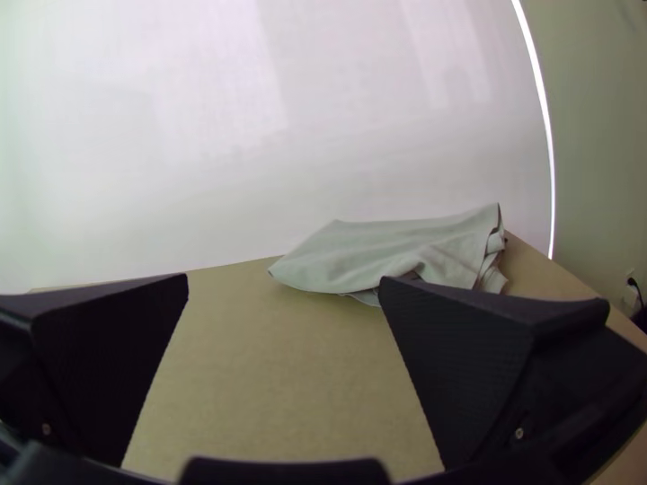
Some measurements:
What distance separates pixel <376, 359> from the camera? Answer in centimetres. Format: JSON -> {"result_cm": 27.6}
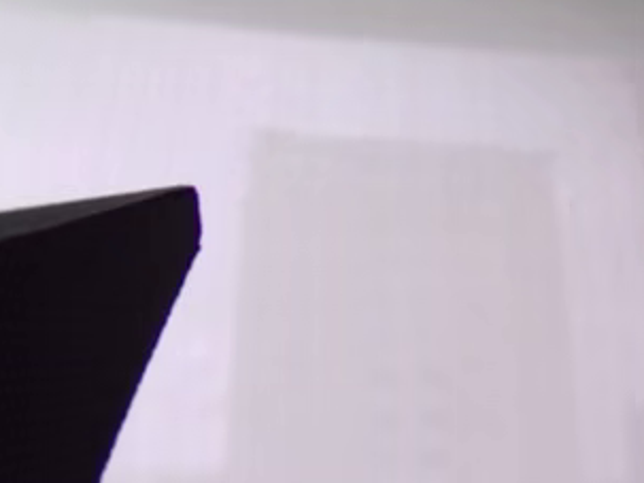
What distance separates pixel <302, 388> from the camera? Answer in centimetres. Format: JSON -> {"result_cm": 64.0}
